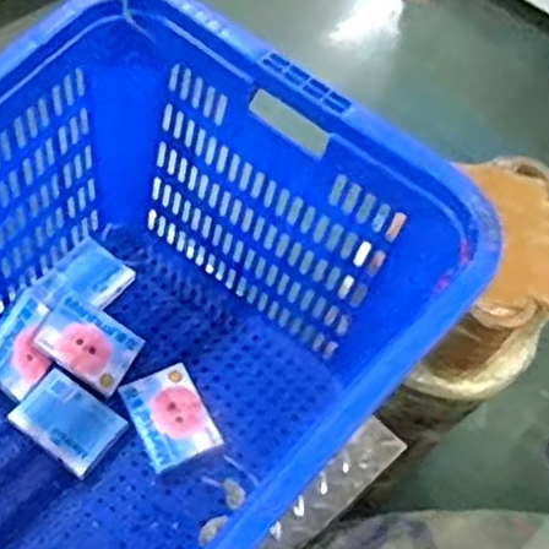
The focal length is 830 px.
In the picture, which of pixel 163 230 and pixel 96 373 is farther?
pixel 163 230

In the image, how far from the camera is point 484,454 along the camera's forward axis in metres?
2.097

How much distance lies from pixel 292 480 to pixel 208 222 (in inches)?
21.82

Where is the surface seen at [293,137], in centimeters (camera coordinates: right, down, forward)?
(1.7, -14.8, 94.0)

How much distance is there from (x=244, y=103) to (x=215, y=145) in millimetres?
85

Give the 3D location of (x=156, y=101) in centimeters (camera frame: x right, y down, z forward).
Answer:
(-14.9, -21.4, 104.2)

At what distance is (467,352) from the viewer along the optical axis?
1.200 metres

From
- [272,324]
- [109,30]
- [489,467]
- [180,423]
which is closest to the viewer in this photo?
[109,30]

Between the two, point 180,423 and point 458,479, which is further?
point 458,479

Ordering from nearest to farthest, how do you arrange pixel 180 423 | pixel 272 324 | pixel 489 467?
pixel 180 423 → pixel 272 324 → pixel 489 467

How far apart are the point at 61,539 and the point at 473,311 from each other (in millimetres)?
569

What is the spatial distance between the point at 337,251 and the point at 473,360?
31.1 cm

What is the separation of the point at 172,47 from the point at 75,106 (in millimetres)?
135

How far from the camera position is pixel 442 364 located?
3.995 ft

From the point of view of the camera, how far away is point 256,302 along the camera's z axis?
1.159 m

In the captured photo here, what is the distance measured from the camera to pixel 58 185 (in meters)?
1.057

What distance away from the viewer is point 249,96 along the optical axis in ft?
3.155

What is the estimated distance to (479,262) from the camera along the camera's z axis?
0.798m

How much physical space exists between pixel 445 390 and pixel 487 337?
0.332 ft

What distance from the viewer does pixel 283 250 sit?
1063mm

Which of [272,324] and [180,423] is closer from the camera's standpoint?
[180,423]

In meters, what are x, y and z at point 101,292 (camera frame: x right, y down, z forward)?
(-0.240, 0.024, 1.133)

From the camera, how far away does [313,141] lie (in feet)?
3.023
